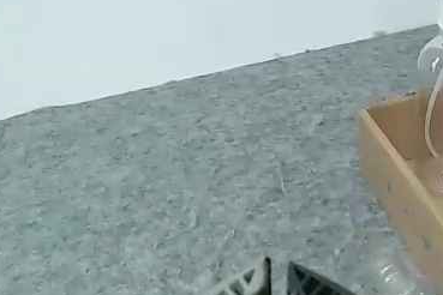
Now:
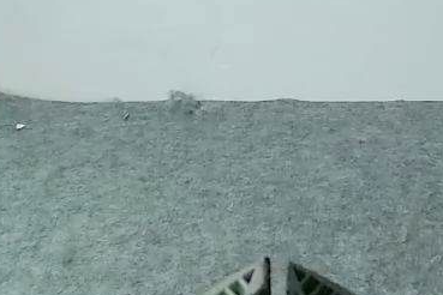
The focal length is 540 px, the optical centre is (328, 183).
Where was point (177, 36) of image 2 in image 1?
out of view
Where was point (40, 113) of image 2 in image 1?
out of view
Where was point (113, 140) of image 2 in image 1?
out of view
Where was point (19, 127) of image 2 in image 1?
out of view
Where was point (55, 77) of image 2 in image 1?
out of view
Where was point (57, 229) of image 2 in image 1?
out of view
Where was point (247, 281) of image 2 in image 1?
on the gripper
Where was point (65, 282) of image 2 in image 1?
out of view
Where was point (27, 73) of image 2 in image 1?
out of view
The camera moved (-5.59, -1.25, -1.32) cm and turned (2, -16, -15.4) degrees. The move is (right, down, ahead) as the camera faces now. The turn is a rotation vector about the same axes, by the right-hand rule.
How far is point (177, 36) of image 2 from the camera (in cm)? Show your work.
Same point in image 1: out of view, so can't triangulate
Depth by eye ≈ 63.5 cm
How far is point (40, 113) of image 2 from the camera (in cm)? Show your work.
Same point in image 1: out of view, so can't triangulate
Depth by eye ≈ 65.6 cm
